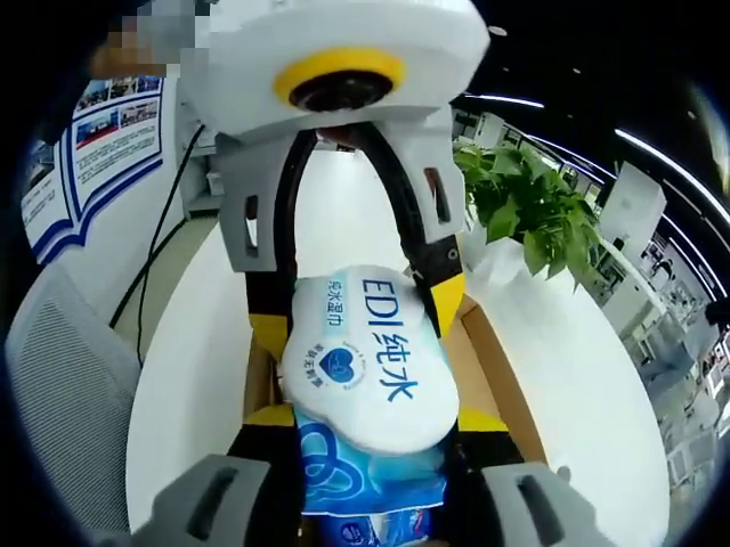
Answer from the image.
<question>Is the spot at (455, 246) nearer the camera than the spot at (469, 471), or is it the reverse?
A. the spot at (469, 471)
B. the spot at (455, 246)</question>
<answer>A. the spot at (469, 471)</answer>
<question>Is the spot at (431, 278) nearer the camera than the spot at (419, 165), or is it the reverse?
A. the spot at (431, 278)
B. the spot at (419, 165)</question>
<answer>B. the spot at (419, 165)</answer>
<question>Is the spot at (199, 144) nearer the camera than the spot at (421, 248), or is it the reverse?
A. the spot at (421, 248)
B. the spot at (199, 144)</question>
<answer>A. the spot at (421, 248)</answer>
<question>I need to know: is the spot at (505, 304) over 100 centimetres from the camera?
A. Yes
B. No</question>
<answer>B. No</answer>
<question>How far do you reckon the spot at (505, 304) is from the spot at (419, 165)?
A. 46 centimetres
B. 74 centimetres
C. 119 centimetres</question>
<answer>A. 46 centimetres</answer>
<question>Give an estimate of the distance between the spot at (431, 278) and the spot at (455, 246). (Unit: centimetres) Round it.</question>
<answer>2 centimetres</answer>
